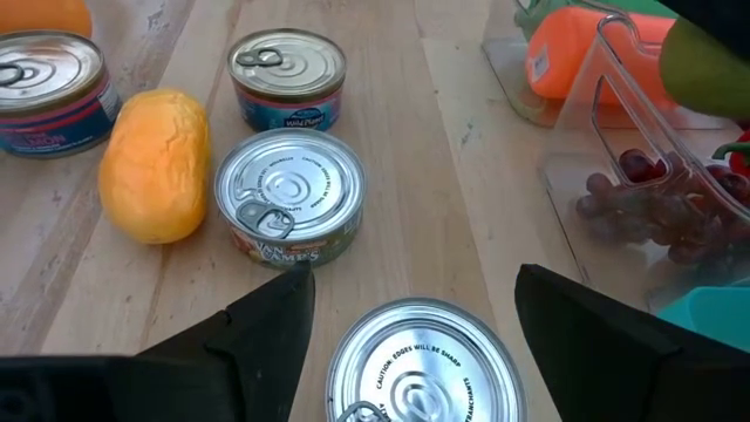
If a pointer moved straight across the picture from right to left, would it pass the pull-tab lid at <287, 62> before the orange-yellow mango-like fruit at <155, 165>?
yes
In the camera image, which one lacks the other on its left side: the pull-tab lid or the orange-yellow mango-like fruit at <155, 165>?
the orange-yellow mango-like fruit
